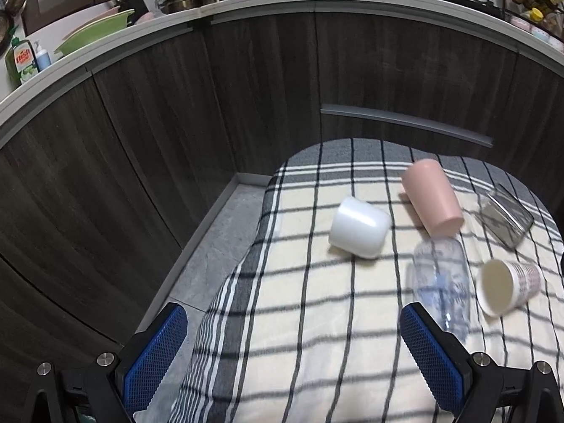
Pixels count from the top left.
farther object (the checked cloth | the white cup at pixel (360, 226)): The white cup.
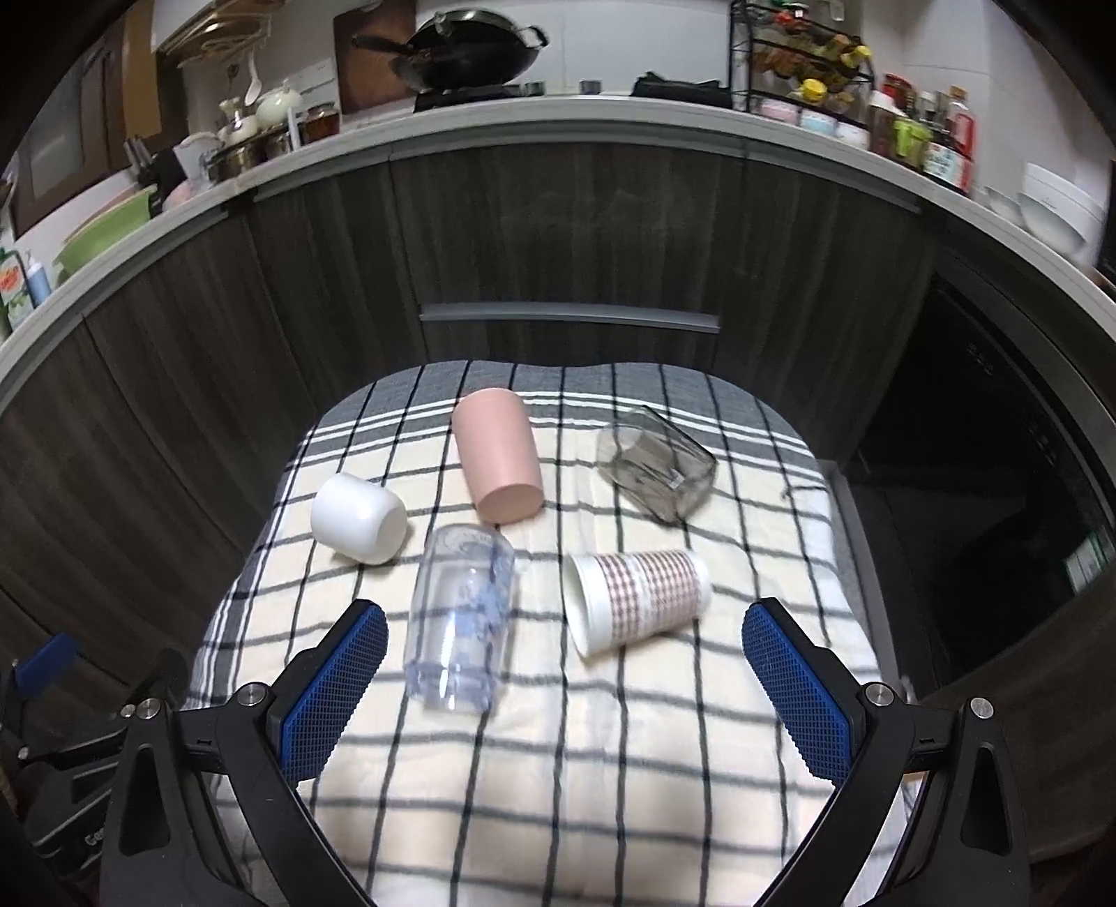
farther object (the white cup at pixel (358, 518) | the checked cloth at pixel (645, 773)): The white cup.
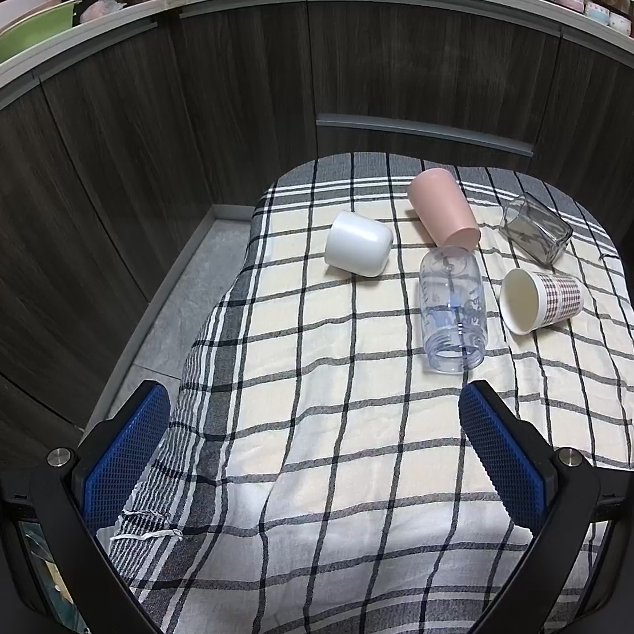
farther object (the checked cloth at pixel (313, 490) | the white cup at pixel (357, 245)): The white cup.
